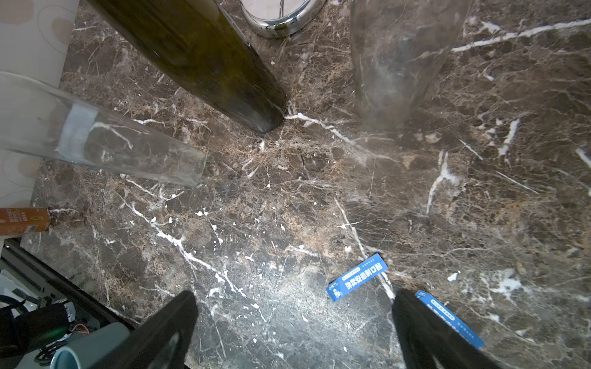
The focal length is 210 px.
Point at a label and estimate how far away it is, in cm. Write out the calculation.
Pixel: (372, 267)
Opposite edges: (328, 294), (383, 260)
Size in pixels = √((383 - 328)² + (294 - 260)²) = 65 px
Physical size ≈ 7.8 cm
Distance = focal length · physical size / size in pixels = 210 · 7.8 / 65 = 25.2 cm
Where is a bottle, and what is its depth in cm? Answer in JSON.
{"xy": [183, 33], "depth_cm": 14.7}
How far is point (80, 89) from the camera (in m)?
0.47
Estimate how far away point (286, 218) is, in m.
0.29
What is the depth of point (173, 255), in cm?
34.9
